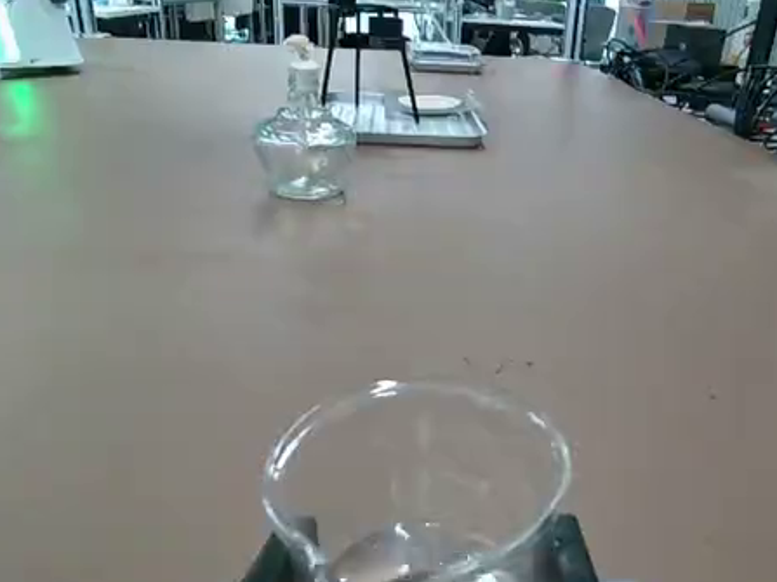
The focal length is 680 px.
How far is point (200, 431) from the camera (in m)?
0.248
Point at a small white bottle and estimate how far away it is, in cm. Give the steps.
Position in the image: (303, 145)
Edge pixels: (277, 112), (354, 134)
Span in the image = sqrt((354 - 277)^2 + (134 - 112)^2) = 80 px
Physical span: about 5.8 cm
Depth = focal length * physical span / span in the image = 680 * 5.8 / 80 = 49.3 cm
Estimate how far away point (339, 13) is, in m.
0.627
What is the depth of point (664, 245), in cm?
47.2
